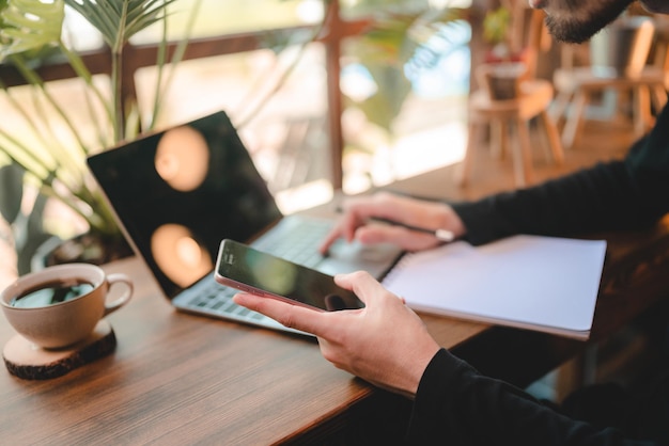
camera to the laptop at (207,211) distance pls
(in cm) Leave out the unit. 88
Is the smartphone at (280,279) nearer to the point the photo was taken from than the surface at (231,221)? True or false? true
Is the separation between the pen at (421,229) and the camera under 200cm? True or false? true
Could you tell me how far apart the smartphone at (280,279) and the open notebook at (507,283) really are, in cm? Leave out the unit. 23
